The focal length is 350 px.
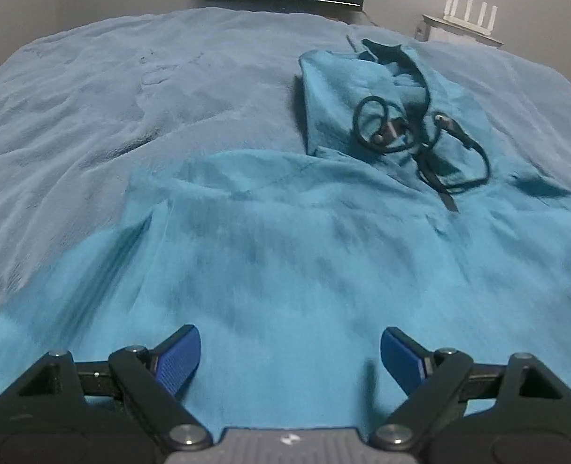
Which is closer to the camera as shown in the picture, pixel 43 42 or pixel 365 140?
pixel 365 140

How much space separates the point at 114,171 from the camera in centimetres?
31.0

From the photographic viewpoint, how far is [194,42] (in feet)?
2.009

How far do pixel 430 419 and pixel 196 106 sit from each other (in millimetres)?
420

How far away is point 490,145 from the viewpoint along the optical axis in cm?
39.6

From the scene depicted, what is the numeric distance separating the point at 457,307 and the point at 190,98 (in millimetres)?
381

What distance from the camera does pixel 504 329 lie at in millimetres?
210

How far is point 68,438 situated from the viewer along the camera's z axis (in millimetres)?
50

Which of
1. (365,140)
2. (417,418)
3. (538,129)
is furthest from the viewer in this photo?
(538,129)

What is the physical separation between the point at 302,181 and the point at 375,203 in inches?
2.66

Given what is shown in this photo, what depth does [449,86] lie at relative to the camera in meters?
0.446

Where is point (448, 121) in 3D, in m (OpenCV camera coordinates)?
(0.206, -0.141, 0.387)

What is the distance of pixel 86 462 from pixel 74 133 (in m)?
0.420

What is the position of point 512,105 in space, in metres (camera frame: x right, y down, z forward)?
(0.464, -0.262, 0.559)

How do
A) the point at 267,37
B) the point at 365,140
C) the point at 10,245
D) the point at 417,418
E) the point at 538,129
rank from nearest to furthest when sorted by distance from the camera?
the point at 417,418 → the point at 10,245 → the point at 365,140 → the point at 538,129 → the point at 267,37

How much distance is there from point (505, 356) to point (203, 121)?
1.247 ft

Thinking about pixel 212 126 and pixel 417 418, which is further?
pixel 212 126

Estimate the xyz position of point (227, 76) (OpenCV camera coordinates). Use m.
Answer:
(-0.086, -0.233, 0.473)

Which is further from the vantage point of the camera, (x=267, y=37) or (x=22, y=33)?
(x=22, y=33)

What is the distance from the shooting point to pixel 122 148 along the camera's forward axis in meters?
0.339

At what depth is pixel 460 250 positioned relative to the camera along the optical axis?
26.5cm

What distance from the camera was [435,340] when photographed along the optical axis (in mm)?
199

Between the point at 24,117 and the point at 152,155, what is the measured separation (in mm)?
283
